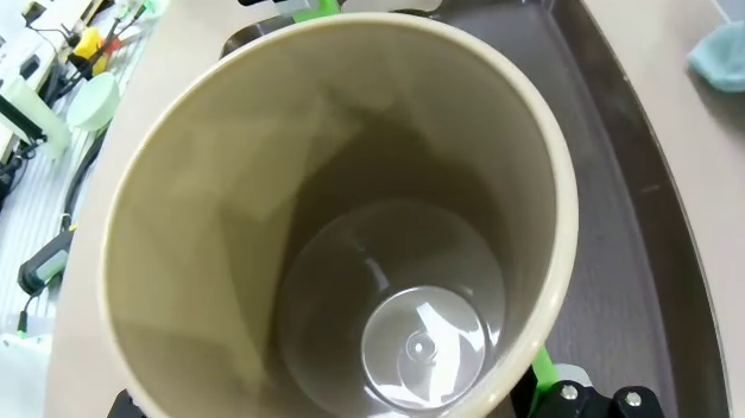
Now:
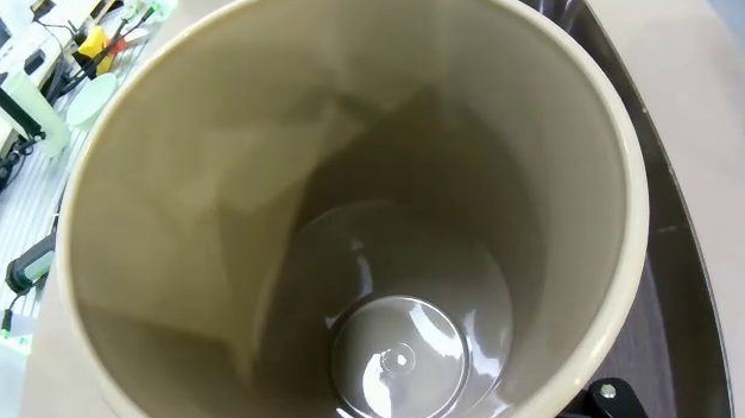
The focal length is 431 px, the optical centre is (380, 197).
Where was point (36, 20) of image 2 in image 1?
[28, 26]
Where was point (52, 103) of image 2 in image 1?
[51, 106]
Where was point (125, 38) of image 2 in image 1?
[119, 37]
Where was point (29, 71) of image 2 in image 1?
[25, 76]
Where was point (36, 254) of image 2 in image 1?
[46, 255]
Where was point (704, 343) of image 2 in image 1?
[691, 292]
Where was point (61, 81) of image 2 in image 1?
[58, 84]
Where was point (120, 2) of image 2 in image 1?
[110, 2]
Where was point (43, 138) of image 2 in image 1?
[45, 141]
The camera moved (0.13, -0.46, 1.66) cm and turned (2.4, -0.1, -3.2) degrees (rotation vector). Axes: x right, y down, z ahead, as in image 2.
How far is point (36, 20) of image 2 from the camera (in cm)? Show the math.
In image 1: (28, 26)
Lens distortion: too large to triangulate
Depth ≈ 75.3 cm
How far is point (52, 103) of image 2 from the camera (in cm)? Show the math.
In image 1: (51, 106)
Lens distortion: too large to triangulate
Depth ≈ 66.5 cm
